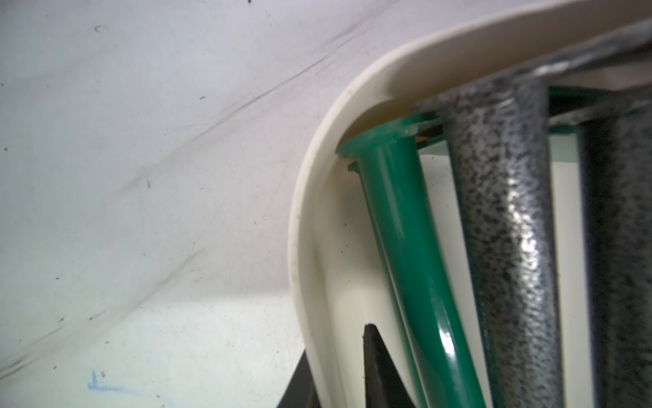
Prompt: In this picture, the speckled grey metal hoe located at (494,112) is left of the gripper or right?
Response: right

